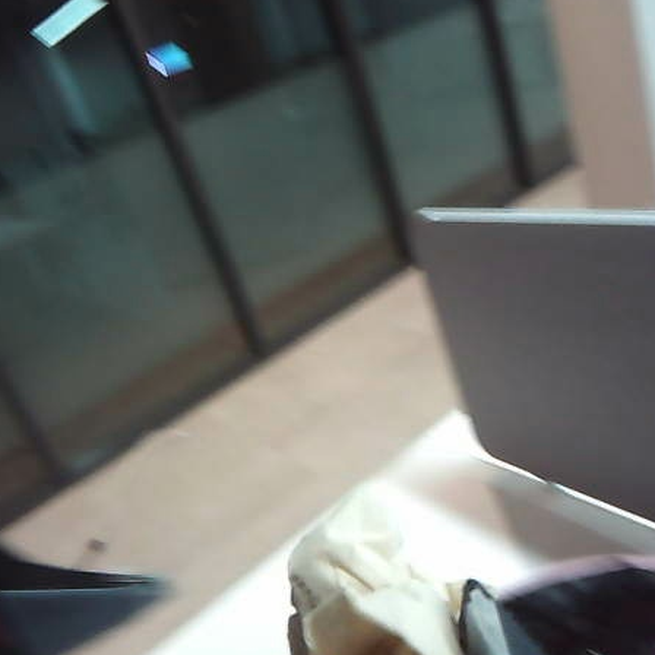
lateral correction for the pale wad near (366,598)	Right.
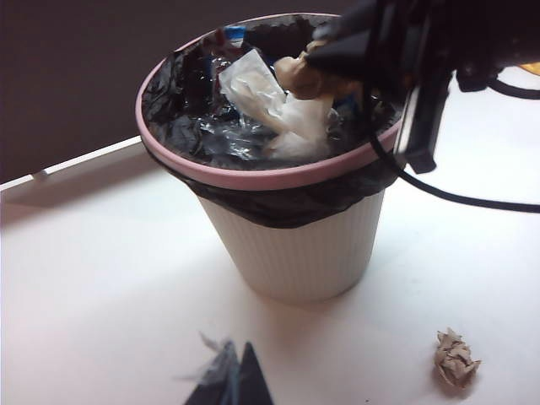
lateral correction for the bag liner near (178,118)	Left.
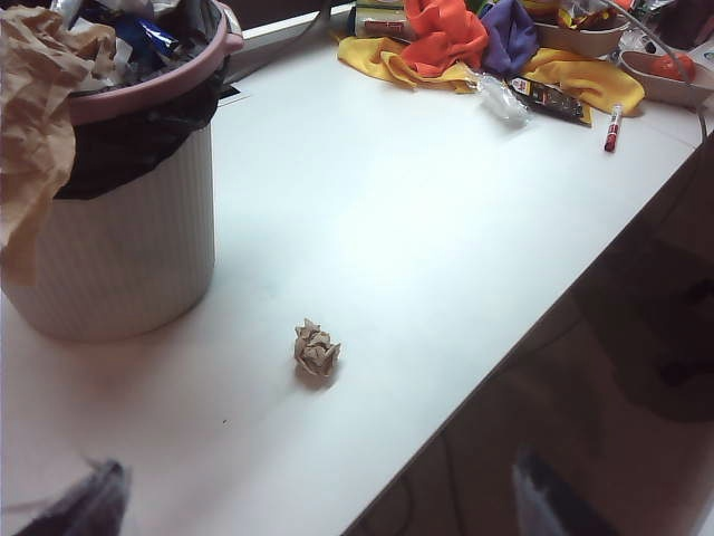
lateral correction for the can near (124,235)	Left.
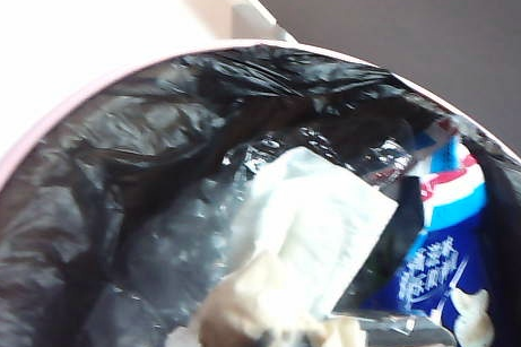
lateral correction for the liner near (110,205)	Left.
